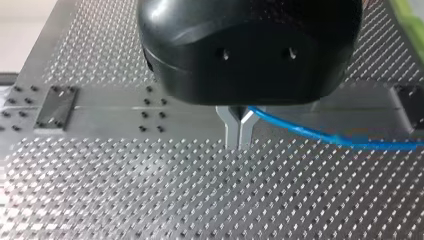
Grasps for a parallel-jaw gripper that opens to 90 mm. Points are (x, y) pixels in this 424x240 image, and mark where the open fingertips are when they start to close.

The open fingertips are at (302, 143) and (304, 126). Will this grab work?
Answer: Yes

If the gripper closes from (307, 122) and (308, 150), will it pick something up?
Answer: Yes

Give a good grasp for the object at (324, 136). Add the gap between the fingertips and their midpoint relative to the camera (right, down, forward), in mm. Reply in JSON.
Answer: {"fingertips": [[303, 121], [318, 153]], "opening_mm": 64, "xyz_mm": [154, 13, 492]}

